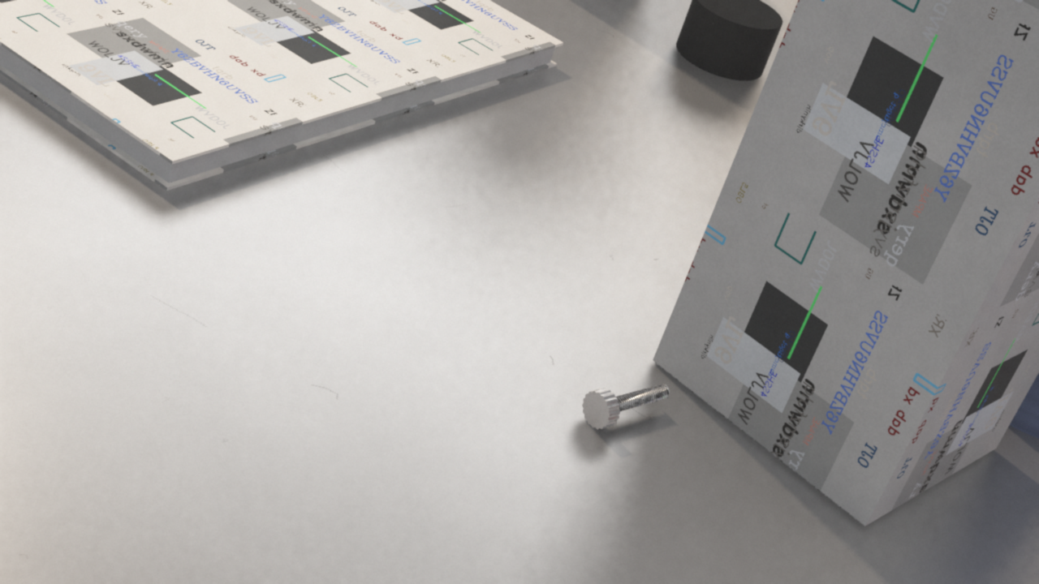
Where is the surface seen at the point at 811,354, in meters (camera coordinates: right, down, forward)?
(0.071, 0.015, 0.396)

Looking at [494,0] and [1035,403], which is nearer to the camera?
[1035,403]

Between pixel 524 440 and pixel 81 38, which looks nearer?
pixel 524 440

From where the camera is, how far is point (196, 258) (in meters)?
0.412

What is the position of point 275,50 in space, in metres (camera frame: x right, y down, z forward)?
(-0.075, -0.075, 0.502)

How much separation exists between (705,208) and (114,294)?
0.203 m

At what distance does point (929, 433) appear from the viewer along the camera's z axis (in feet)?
1.279

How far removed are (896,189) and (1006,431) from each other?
0.116 m

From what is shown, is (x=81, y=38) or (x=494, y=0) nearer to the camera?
(x=81, y=38)

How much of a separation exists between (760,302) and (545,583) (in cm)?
9.8

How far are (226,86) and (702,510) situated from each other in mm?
192

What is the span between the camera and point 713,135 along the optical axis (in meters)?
0.566

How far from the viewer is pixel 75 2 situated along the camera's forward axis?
19.32 inches

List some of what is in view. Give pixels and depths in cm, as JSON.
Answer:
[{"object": "bolt", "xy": [610, 405], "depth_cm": 39.5}]

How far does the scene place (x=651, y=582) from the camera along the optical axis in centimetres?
35.7

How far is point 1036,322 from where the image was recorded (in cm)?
40.1

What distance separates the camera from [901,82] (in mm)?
364

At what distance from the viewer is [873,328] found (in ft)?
1.255
